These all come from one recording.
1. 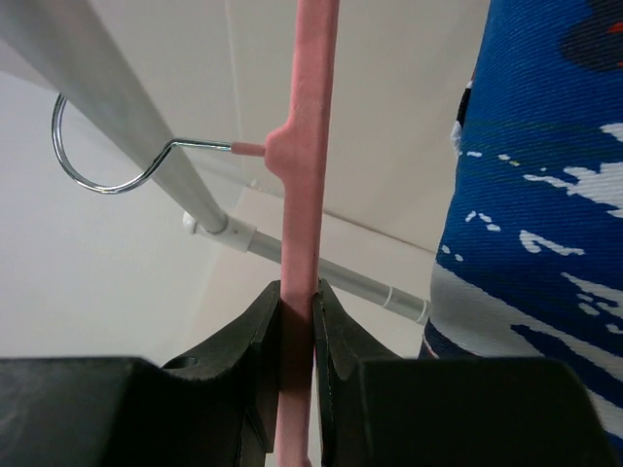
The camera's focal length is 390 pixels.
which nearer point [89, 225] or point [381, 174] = Point [381, 174].
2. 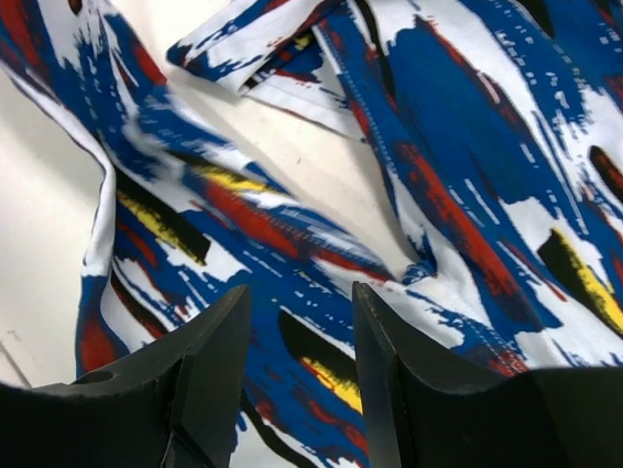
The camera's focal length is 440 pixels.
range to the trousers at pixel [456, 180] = 28.2 centimeters.
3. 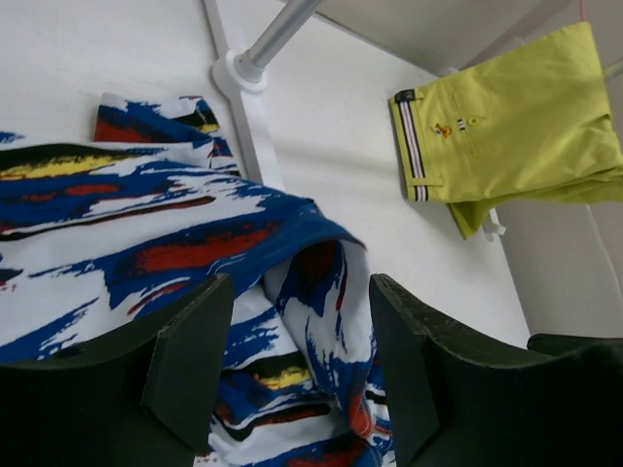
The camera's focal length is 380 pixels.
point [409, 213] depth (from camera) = 57.6 centimeters.
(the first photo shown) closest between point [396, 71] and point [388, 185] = Point [396, 71].
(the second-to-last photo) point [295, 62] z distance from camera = 35.8 centimeters.
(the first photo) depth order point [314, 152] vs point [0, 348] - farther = Point [0, 348].
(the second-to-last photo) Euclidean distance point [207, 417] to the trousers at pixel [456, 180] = 23.8 centimeters.
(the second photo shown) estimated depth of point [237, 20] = 32.1 centimeters.
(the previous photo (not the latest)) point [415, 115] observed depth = 29.6 centimeters.
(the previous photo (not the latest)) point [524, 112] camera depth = 28.0 centimeters.
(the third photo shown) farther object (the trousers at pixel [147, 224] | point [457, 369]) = The trousers at pixel [147, 224].
